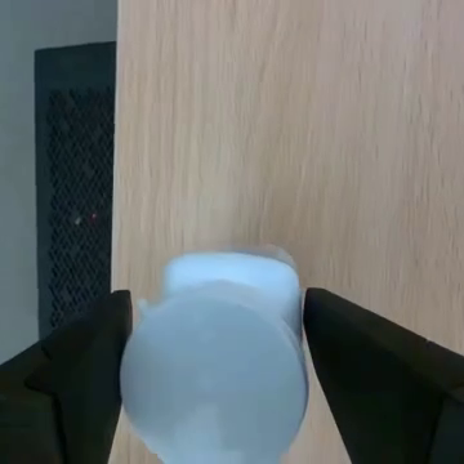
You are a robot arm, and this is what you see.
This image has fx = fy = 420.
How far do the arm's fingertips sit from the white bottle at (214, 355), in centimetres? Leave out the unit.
2.9
